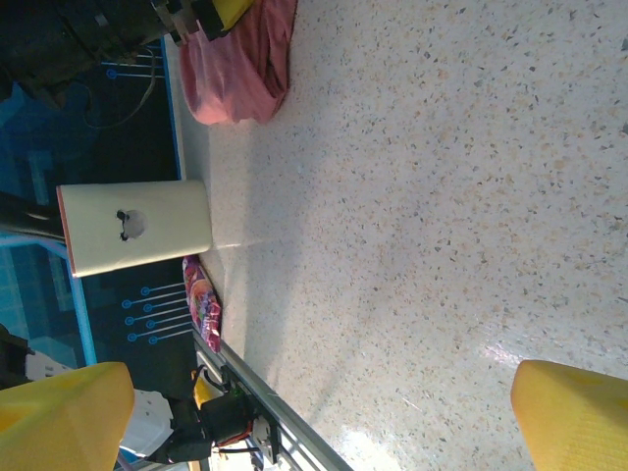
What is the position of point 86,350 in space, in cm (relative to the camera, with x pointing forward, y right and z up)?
(74.8, -44.9, -21.9)

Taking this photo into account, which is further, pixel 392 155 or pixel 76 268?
pixel 76 268

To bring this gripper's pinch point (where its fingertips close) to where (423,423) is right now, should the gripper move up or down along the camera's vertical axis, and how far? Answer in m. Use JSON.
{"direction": "down", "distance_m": 0.095}

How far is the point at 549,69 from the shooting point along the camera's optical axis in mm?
166

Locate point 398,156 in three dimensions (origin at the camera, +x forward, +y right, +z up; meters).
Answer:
(0.250, 0.054, 0.054)

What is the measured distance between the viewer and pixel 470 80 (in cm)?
19.9

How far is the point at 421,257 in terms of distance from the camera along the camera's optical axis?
24.6cm

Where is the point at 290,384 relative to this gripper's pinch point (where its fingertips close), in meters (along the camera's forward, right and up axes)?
(0.359, -0.030, -0.136)

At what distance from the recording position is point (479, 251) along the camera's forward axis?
21.0cm

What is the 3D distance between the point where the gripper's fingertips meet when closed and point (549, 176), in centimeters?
14.6

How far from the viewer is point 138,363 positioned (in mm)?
805

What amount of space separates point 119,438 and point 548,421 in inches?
3.81

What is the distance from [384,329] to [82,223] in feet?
1.46

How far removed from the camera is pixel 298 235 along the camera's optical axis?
1.244ft

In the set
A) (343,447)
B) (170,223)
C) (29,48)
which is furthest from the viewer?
(170,223)

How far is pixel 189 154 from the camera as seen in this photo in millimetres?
670

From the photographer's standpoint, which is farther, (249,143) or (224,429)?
(224,429)

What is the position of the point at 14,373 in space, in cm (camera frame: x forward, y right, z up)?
(35.1, -27.8, -12.4)

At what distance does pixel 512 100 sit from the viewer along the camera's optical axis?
0.597ft

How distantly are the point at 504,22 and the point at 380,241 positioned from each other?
0.493 feet

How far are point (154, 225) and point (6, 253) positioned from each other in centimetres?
31.4

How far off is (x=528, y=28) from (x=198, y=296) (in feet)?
1.92

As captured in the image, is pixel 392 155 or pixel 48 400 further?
pixel 392 155

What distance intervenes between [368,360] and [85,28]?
1.028ft

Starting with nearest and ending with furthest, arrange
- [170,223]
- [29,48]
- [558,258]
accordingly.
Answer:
[558,258] → [29,48] → [170,223]

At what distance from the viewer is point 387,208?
26.7 cm

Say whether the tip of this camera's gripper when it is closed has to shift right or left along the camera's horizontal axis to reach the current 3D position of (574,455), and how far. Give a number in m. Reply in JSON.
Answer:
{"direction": "right", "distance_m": 0.048}
